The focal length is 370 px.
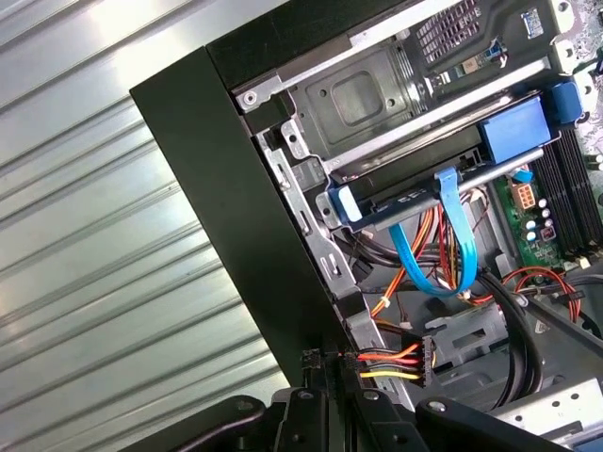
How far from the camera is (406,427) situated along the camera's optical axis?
0.091 metres

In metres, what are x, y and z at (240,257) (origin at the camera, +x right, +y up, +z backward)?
(-0.026, -0.012, -0.161)

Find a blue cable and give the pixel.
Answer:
(465,250)

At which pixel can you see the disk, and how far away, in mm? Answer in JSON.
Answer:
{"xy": [415, 185], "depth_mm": 174}

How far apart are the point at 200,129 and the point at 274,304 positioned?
80 mm

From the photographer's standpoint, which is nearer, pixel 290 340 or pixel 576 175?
pixel 290 340

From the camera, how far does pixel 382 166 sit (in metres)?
0.172

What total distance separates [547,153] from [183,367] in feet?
1.238

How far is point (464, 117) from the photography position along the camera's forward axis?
17.1 centimetres

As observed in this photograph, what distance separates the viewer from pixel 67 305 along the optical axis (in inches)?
13.73

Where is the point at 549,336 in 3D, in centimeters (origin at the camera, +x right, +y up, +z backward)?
(18.3, -7.8, -27.2)

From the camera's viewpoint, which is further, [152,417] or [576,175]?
[152,417]

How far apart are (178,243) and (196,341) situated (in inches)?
3.86

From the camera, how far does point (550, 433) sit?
0.194m

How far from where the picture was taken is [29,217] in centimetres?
33.1

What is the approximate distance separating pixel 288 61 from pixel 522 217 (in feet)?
0.867

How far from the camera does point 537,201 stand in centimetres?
30.9

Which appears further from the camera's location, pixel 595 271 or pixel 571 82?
pixel 595 271

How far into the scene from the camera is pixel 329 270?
168 mm
